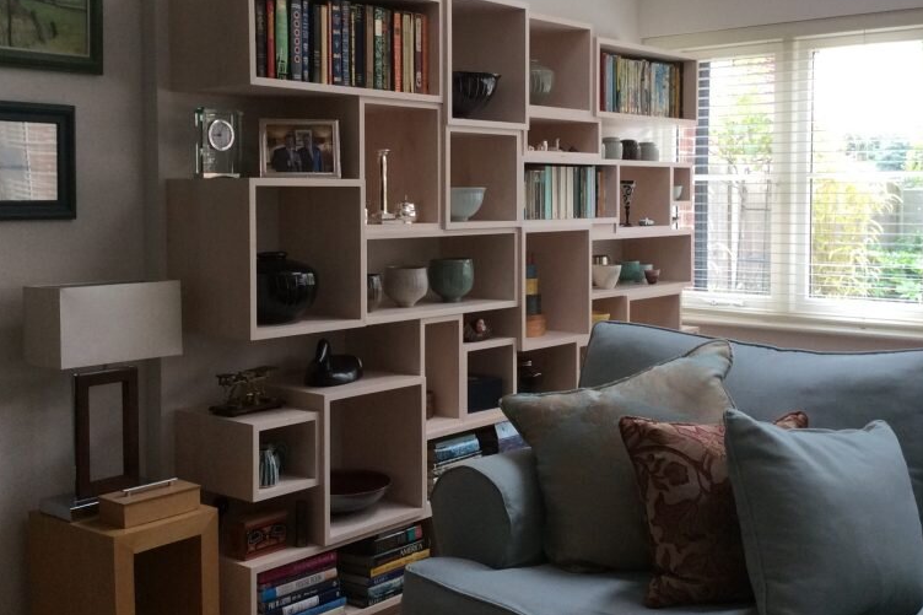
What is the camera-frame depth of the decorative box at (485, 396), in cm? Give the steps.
Opposite edges: (485, 374), (485, 410)
Actual span across the view ≈ 12.7 cm
Apparent span = 410 - 374 = 36 px
Focal length ≈ 1050 px
Depth = focal length * actual span / apparent span = 1050 * 12.7 / 36 = 370.4 cm
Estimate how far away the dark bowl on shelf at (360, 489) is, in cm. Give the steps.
Opposite edges: (330, 484), (391, 484)
Actual span across the view ≈ 19.4 cm
Apparent span = 391 - 330 = 61 px
Depth = focal length * actual span / apparent span = 1050 * 19.4 / 61 = 333.9 cm
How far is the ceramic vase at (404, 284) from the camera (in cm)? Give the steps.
Opposite edges: (384, 287), (428, 287)
Actual span across the view ≈ 14.3 cm
Apparent span = 428 - 384 = 44 px
Depth = focal length * actual span / apparent span = 1050 * 14.3 / 44 = 341.2 cm
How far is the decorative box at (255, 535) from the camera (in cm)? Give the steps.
Opposite edges: (221, 535), (289, 535)
Actual span across the view ≈ 19.2 cm
Apparent span = 289 - 221 = 68 px
Depth = focal length * actual span / apparent span = 1050 * 19.2 / 68 = 296.5 cm
